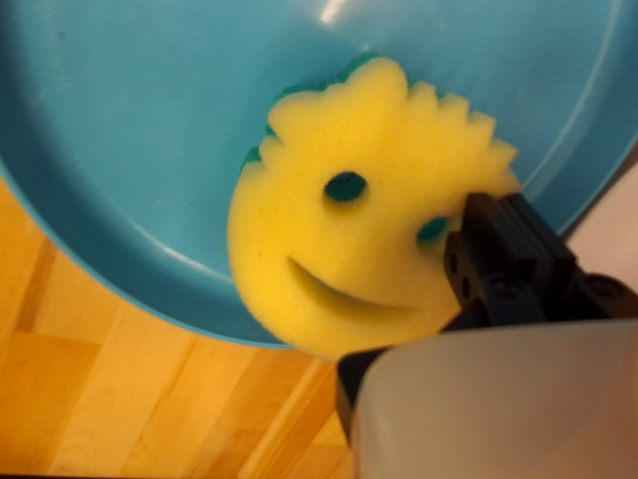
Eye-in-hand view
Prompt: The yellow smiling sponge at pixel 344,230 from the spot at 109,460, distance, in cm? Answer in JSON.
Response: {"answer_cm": 19.0}

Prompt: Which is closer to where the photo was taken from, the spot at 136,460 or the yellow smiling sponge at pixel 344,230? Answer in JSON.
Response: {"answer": "yellow smiling sponge at pixel 344,230"}

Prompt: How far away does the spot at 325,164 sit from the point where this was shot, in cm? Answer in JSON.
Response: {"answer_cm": 14.5}

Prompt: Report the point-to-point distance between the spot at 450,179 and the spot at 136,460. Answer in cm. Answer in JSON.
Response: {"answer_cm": 22.0}

